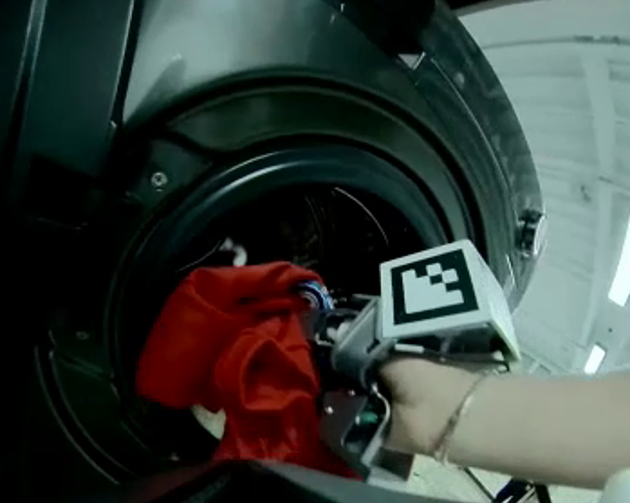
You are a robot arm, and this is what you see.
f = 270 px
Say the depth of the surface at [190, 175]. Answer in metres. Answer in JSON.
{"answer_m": 0.180}
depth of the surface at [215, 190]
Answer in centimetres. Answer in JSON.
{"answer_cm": 18.9}
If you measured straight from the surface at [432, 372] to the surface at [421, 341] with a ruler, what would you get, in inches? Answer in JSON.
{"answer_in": 0.8}
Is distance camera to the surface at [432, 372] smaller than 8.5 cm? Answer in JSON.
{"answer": false}
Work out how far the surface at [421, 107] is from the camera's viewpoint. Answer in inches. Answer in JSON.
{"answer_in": 9.5}
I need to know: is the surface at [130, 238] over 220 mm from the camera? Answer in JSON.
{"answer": false}
